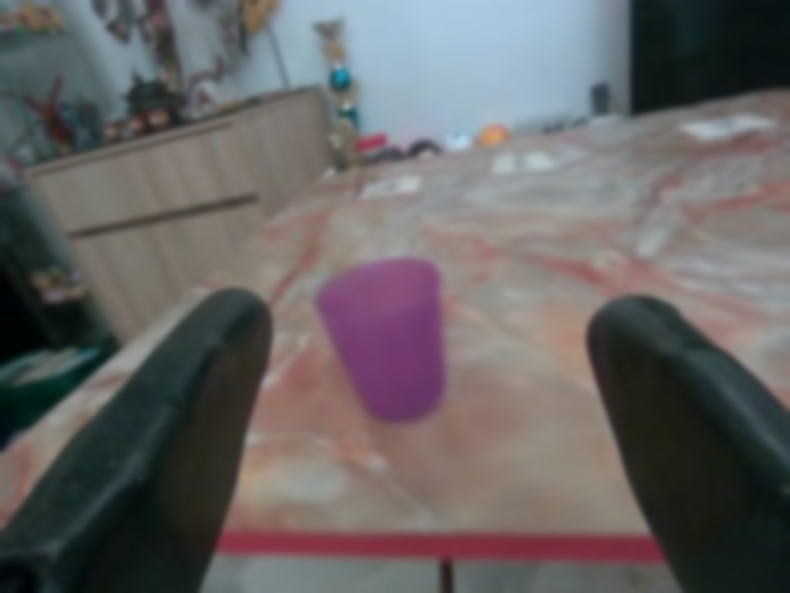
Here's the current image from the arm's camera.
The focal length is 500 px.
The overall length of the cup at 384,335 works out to 9.4 cm.
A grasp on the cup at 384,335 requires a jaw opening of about 6.2 cm.
